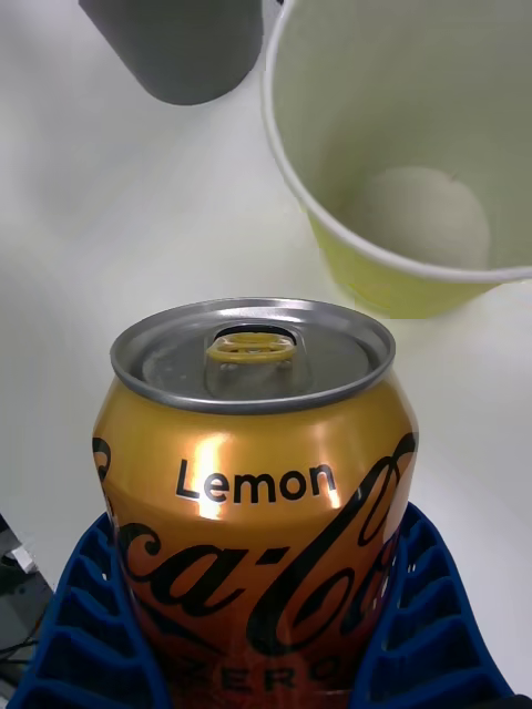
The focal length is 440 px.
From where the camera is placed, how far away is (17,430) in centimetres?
47.4

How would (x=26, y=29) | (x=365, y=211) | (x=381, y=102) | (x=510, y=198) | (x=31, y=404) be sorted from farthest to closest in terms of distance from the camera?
(x=26, y=29) → (x=31, y=404) → (x=365, y=211) → (x=510, y=198) → (x=381, y=102)

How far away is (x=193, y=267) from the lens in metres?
0.465

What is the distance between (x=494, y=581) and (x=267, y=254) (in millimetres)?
374

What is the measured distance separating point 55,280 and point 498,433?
0.488m

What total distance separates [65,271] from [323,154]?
316mm

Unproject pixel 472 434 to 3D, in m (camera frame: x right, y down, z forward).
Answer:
(0.197, 0.072, 0.404)

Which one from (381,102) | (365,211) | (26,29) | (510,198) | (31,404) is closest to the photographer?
(381,102)

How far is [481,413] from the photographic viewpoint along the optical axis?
1.332 feet

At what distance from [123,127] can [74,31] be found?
155 millimetres

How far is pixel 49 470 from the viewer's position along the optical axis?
46.0 cm

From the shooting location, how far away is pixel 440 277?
0.626 ft

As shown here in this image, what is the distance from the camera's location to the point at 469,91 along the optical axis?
33.1cm

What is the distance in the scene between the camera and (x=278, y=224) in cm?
45.3

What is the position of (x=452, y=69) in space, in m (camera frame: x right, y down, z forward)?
(0.140, -0.211, 0.314)

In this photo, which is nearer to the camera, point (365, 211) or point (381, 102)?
point (381, 102)

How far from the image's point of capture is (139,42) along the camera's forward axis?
1.283 feet

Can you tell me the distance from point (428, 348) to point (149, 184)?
34.8 centimetres

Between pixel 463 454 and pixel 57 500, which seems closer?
pixel 463 454

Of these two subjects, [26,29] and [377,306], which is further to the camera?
[26,29]

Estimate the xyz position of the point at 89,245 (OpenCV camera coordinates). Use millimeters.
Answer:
(-195, -128, 491)

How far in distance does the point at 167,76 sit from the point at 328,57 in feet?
0.790

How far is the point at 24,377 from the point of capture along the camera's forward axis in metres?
0.481
